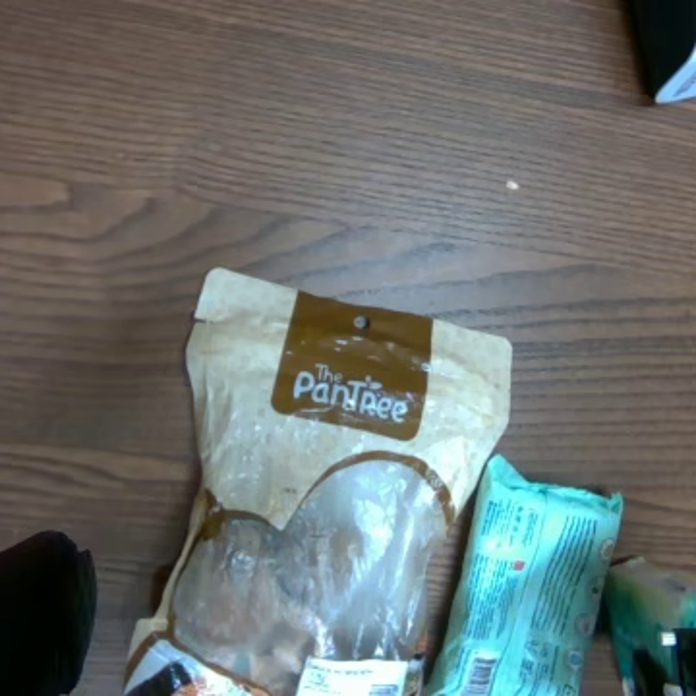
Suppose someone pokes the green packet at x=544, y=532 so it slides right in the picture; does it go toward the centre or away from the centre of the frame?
Away from the centre.
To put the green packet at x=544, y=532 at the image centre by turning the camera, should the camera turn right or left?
Right.
